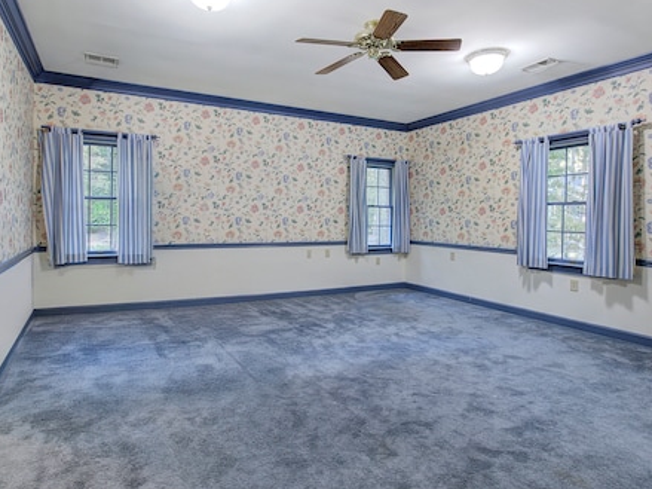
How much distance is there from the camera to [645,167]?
4.31 m

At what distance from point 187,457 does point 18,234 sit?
111 inches

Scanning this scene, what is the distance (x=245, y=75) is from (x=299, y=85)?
675mm

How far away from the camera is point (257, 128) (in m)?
5.76

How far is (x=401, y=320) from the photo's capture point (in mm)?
5014

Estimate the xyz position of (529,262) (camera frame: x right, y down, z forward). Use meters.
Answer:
(2.32, 0.19, 5.20)

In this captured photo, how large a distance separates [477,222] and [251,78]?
3462 millimetres

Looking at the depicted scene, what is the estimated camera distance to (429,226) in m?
6.71

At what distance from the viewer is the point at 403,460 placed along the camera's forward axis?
220 cm

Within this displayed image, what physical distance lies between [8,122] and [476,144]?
5.26 meters

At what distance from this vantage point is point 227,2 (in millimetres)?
2823

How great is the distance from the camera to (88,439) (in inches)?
88.6

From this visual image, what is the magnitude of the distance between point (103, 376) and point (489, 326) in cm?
379

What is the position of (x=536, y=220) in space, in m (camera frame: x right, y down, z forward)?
(2.37, -0.28, 5.10)

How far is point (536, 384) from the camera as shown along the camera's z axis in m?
3.25

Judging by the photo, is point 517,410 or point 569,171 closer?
point 517,410

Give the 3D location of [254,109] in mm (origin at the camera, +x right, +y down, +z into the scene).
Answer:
(-961, -1813, 5696)

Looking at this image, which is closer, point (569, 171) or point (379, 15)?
point (379, 15)

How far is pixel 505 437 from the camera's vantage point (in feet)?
8.09

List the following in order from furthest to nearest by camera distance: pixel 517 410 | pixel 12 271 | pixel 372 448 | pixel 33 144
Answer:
pixel 33 144 > pixel 12 271 > pixel 517 410 > pixel 372 448

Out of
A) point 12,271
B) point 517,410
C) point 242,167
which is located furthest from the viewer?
point 242,167

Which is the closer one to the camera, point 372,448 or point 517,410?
point 372,448

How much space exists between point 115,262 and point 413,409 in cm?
381
